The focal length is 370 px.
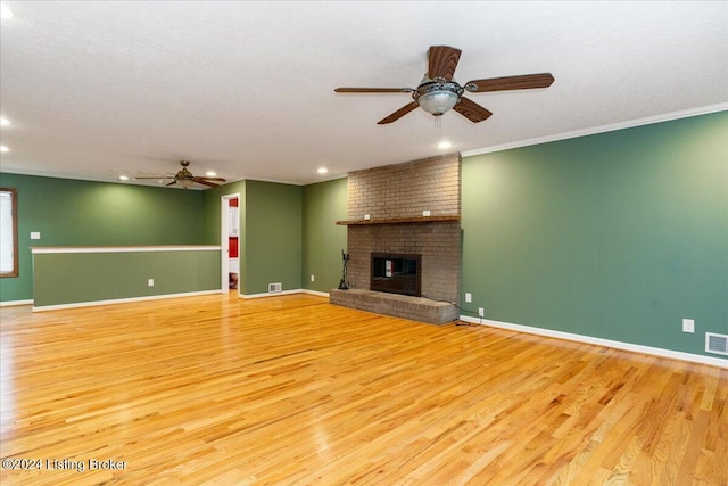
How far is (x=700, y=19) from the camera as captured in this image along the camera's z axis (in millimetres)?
2062

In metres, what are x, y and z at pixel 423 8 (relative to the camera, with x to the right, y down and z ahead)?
(0.32, -1.25, 1.95)

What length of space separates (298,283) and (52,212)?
4.83m

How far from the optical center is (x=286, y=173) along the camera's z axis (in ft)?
22.3

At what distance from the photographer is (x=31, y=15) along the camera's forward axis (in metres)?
1.98

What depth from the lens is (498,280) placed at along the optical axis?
491 cm

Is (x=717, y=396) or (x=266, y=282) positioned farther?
(x=266, y=282)

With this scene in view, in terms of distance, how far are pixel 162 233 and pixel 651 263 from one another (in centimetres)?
889

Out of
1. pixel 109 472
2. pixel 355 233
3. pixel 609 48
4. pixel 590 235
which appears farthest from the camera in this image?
pixel 355 233

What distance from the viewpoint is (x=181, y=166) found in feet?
20.5

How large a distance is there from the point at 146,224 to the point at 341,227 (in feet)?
14.8

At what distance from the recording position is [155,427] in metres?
2.29

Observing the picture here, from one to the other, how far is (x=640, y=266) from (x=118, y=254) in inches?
307

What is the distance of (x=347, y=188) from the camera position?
694 centimetres

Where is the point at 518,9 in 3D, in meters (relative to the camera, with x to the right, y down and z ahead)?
(0.82, -1.25, 1.96)

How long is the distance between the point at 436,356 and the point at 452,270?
1887mm

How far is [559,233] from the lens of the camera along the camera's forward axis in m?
4.39

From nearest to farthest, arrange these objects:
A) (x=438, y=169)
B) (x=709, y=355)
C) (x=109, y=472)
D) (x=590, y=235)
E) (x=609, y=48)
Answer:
(x=109, y=472), (x=609, y=48), (x=709, y=355), (x=590, y=235), (x=438, y=169)

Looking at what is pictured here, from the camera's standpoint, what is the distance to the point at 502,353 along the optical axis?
3.80 meters

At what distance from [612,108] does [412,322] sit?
3.36 meters

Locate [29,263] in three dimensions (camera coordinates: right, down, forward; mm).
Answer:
(-6125, 374, 6715)

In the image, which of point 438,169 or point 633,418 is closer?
point 633,418

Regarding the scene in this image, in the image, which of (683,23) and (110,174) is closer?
(683,23)
